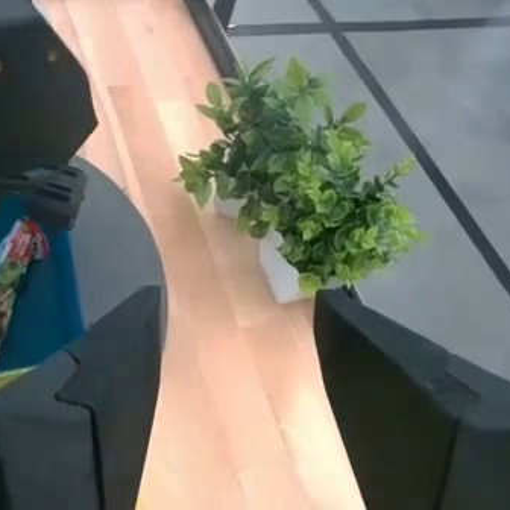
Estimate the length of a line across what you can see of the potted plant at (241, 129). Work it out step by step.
Physical span ≈ 14.0 cm
Edges: (185, 188), (303, 67)
Apparent span = √((303 - 185)² + (188 - 67)²) = 169 px
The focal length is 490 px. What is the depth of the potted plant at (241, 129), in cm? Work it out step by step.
Distance = focal length · physical span / apparent span = 490 · 14.0 / 169 = 40.6 cm
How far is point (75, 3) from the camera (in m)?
0.63
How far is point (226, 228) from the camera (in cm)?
50.2
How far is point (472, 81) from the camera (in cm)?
232.7
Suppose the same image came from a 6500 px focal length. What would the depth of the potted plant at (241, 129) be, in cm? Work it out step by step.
Distance = focal length · physical span / apparent span = 6500 · 14.0 / 169 = 538.5 cm
